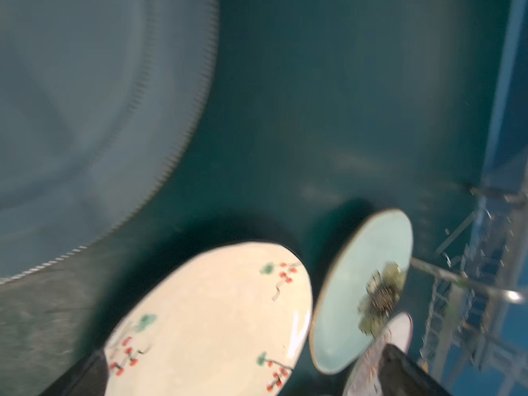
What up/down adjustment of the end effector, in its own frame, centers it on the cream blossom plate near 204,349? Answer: It's 0.105 m down in the gripper's frame.
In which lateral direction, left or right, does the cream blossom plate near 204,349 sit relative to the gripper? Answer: That's left.
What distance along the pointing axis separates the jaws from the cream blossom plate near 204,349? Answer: 0.084 m forward.
